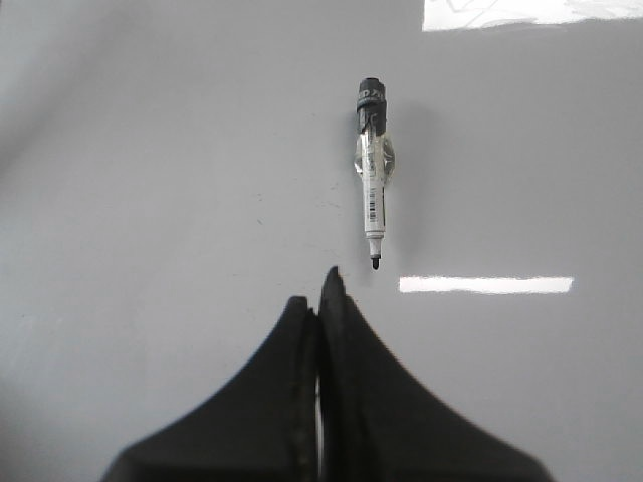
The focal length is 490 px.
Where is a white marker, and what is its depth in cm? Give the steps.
Pixel: (374, 151)
Endpoints: (374, 78), (374, 268)
Span in pixels = 268 - 78 = 190 px
Physical span ≈ 13.0 cm
Distance = focal length × physical span / span in pixels = 490 × 13.0 / 190 = 33.5 cm
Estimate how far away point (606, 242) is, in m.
0.348
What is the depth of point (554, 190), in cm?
35.8
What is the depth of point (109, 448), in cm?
34.8
